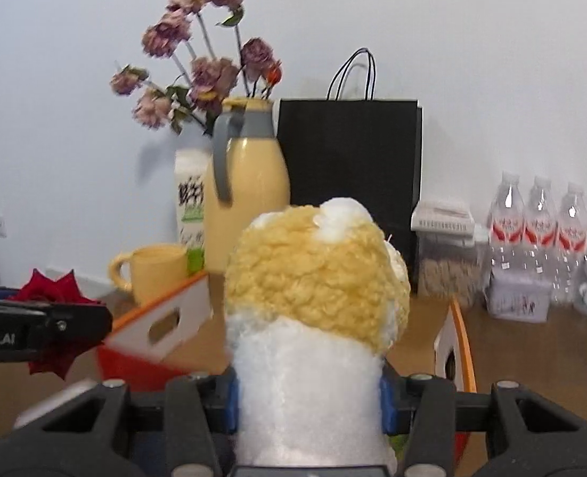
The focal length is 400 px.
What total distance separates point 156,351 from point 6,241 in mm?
1424

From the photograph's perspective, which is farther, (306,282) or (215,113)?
(215,113)

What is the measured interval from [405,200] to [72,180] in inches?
39.29

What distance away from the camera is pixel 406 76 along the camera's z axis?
2.213ft

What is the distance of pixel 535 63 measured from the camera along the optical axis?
57.0 centimetres

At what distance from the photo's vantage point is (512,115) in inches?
24.03

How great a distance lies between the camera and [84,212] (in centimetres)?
109.0

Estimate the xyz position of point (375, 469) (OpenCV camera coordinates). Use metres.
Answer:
(0.013, 0.037, 0.055)

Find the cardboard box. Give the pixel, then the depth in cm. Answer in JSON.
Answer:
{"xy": [161, 328], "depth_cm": 42.9}

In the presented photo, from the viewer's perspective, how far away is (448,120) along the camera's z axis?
66.1 cm

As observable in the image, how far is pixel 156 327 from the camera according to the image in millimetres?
419

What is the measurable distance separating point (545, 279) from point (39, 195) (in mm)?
1466

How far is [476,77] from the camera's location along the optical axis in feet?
2.04

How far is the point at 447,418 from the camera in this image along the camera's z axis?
0.234 feet

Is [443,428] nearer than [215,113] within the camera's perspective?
Yes

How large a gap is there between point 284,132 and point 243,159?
153 mm

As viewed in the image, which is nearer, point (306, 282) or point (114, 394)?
point (114, 394)

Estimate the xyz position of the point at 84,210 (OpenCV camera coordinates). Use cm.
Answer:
(-63.6, -9.3, 108.9)
